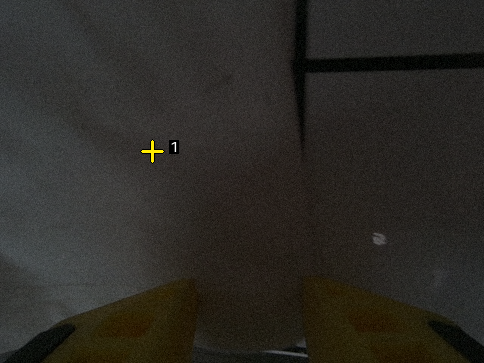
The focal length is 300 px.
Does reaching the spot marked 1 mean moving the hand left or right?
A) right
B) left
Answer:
B
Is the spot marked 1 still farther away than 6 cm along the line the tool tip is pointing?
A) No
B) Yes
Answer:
A
